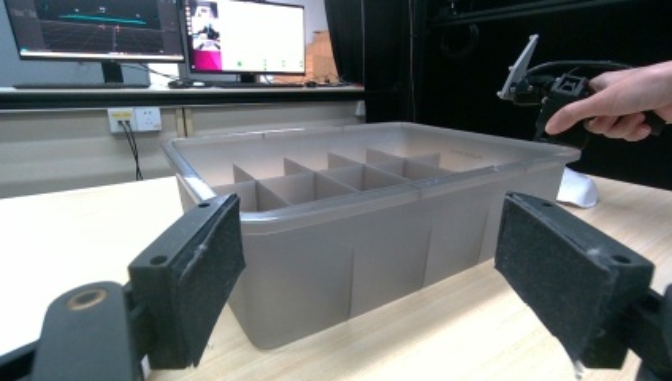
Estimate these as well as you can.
[request] So how far away from us is pixel 181,46 in this picture?
A: 285cm
B: 911cm
C: 510cm
D: 159cm
[reply] D
[request] Pixel 370,127: more than 20cm from the lens or not?
A: No
B: Yes
[reply] B
[request] What depth does the camera see pixel 54,334 at?
A: 3cm
B: 8cm
C: 5cm
[reply] C
[request] Tell me which of pixel 184,29 and pixel 623,84 is more distant from the lens.
A: pixel 623,84
B: pixel 184,29
[reply] B
[request] Guess how far pixel 16,192 is from the lens.
A: 107cm
B: 49cm
[reply] A
